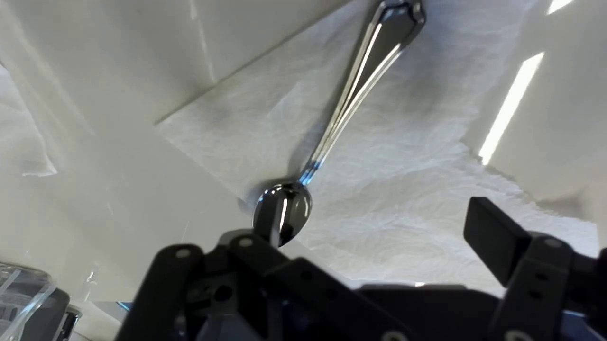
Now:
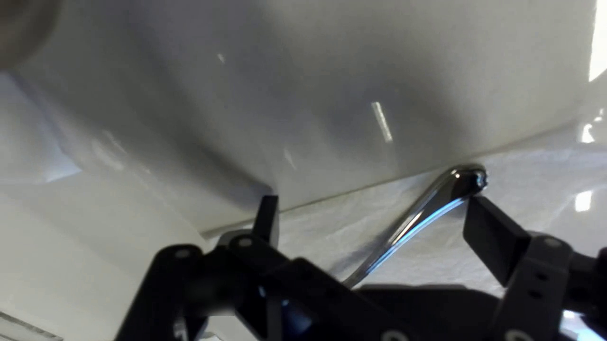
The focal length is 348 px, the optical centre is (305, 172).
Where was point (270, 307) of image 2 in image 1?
on the gripper
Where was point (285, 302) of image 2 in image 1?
on the gripper
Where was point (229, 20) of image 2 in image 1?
out of view
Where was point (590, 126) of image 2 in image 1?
out of view
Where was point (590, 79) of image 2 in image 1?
out of view
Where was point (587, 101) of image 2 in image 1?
out of view
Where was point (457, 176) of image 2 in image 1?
moved
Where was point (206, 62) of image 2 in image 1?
out of view
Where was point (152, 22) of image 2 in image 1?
out of view
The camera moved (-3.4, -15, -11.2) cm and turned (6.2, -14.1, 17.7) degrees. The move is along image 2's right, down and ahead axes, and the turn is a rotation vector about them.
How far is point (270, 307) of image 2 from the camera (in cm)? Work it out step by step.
In image 1: it moves with the camera, so can't triangulate
Estimated depth ≈ 9.7 cm
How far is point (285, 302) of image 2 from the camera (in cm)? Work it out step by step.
In image 1: it moves with the camera, so can't triangulate
Estimated depth ≈ 9.0 cm
